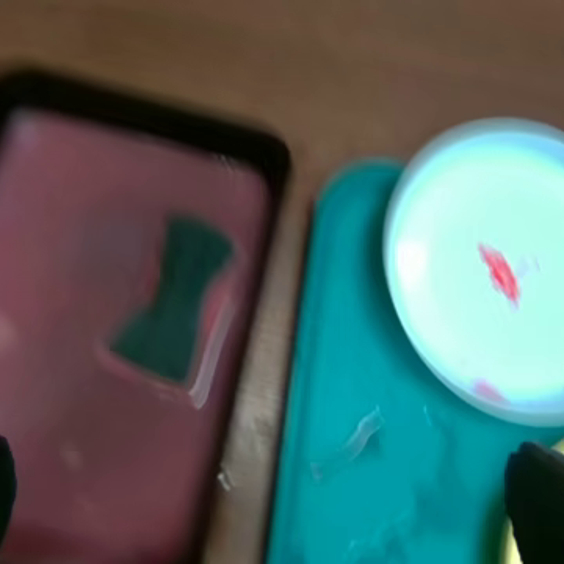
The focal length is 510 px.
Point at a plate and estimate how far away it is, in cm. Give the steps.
Location: (522, 263)
Opposite edges: (522, 121), (522, 422)
Size in the image = 422 - 121 = 301 px
Actual size ≈ 19.2 cm
Distance from the camera = focal length · actual size / size in the image = 510 · 19.2 / 301 = 32.5 cm
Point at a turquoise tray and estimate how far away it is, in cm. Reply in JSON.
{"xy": [397, 506], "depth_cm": 29.0}
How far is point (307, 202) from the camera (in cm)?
34.0
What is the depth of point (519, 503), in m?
0.091
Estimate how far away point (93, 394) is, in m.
0.284
